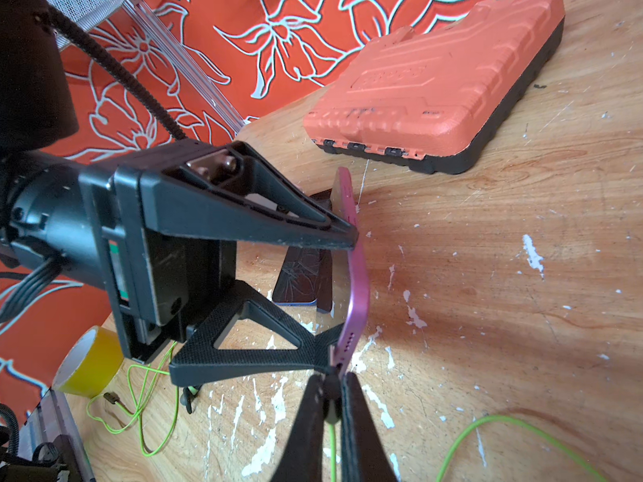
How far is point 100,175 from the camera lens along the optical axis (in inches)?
4.21

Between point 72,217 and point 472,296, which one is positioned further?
point 472,296

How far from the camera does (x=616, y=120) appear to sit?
190 millimetres

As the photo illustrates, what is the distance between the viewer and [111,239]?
0.118 meters

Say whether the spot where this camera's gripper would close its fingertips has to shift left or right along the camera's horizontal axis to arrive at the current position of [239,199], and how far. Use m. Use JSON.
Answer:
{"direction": "left", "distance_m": 0.038}

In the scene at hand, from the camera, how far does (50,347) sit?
1.870ft

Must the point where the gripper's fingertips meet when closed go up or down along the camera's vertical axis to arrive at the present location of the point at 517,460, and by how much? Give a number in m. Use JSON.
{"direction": "down", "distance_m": 0.054}

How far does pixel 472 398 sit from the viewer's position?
156 millimetres

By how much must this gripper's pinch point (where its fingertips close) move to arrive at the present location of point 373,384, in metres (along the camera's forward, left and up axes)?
(0.099, -0.033, -0.048)

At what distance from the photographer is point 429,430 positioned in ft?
0.528

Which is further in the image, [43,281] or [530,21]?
[530,21]

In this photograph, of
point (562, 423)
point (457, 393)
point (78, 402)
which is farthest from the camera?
point (78, 402)

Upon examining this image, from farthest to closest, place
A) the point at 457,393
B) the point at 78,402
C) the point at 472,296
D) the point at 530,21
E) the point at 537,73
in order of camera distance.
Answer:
the point at 78,402 → the point at 537,73 → the point at 530,21 → the point at 472,296 → the point at 457,393

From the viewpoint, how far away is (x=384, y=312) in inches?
8.69

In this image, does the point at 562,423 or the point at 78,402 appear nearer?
the point at 562,423

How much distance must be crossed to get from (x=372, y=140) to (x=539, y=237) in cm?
18.3

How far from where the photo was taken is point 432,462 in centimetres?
15.3

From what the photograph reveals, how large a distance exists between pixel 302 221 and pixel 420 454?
146 millimetres

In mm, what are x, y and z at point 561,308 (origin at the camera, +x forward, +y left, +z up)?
(153, -141, -37)

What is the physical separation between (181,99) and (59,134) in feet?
2.322

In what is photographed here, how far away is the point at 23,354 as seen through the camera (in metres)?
0.544

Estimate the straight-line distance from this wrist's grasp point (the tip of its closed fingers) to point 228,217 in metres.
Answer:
0.071

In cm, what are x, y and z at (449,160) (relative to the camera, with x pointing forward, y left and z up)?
(23.5, -11.5, 6.8)

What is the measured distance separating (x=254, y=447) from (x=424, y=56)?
0.398 metres

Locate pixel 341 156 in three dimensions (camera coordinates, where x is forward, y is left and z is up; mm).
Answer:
(398, -30, 118)

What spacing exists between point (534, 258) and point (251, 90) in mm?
767
